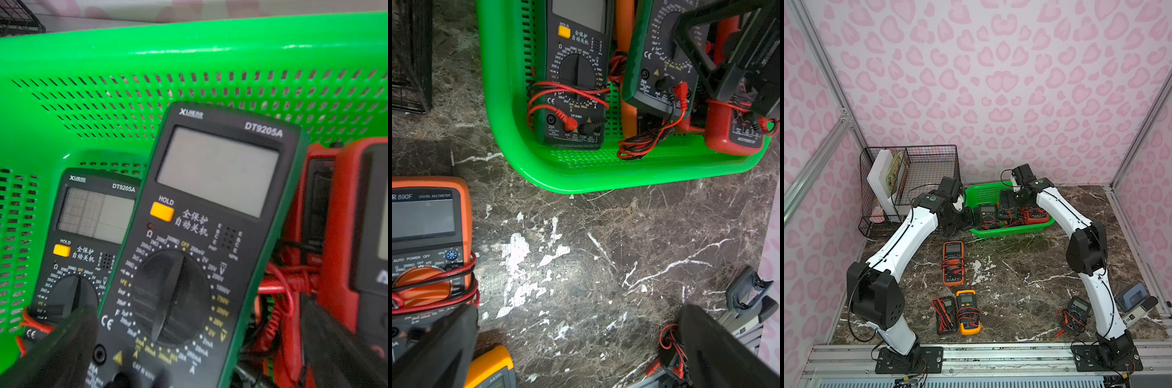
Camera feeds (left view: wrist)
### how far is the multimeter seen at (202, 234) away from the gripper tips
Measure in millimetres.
36 millimetres

